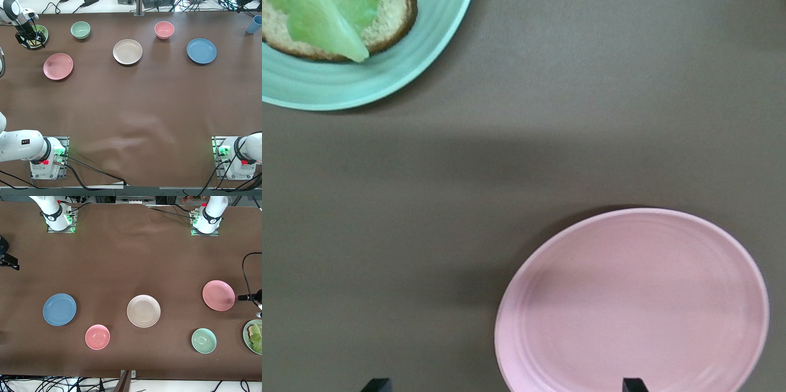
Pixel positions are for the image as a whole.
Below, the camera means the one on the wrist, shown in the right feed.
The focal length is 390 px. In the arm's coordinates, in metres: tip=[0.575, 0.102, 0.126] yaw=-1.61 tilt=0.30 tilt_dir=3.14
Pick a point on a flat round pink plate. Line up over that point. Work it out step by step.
Flat round pink plate: at (631, 321)
Spot straight below the gripper: (515, 257)
Error right in the picture ~ 0.089 m
Error up in the picture ~ -0.056 m
Picture right, in the arm's axes = (cos(yaw), sin(yaw)) = (cos(-1.61), sin(-1.61)) = (-0.039, -0.999)
Picture up, in the arm's axes = (-sin(yaw), cos(yaw)) = (0.999, -0.039)
Move = error right * picture right + error up * picture up = 0.089 * (-0.039, -0.999) + (-0.056) * (0.999, -0.039) = (-0.059, -0.087) m
Target = tip + move = (0.575, 0.102) + (-0.059, -0.087) = (0.516, 0.015) m
Length of the move = sqrt((-0.059)**2 + (-0.087)**2) = 0.105 m
Lined up already (within 0.02 m)? 0.105 >= 0.02, so no
